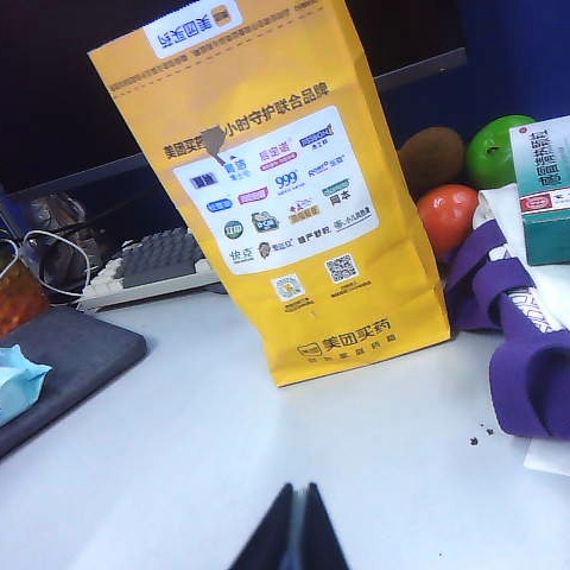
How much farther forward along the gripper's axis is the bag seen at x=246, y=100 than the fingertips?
Approximately 10.7in
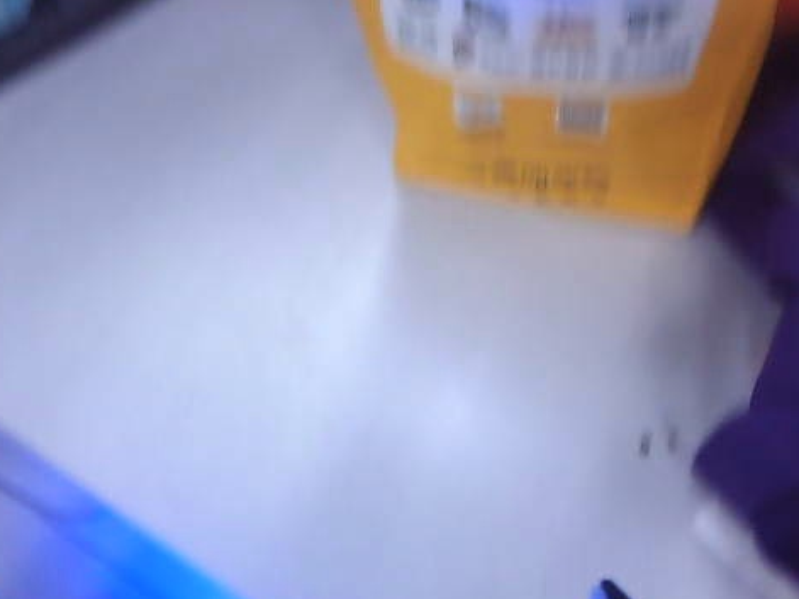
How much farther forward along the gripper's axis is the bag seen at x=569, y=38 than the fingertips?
Approximately 8.1in
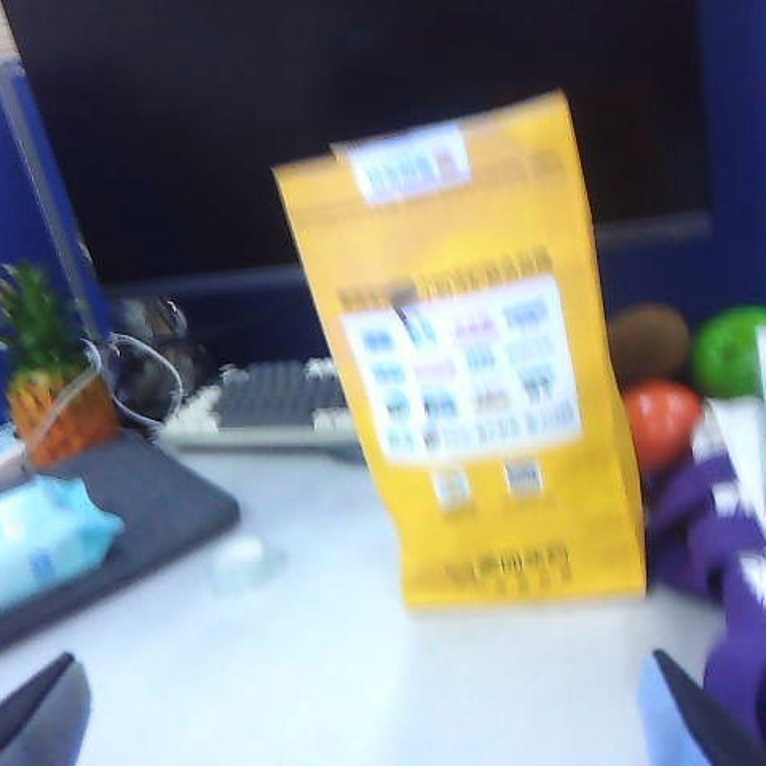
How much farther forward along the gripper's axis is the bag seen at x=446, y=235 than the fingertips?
Approximately 10.9in
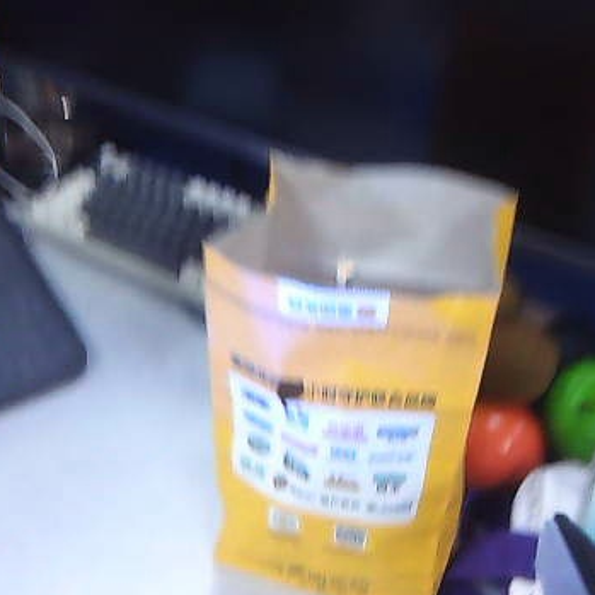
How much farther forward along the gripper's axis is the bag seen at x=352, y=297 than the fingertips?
Approximately 9.0in
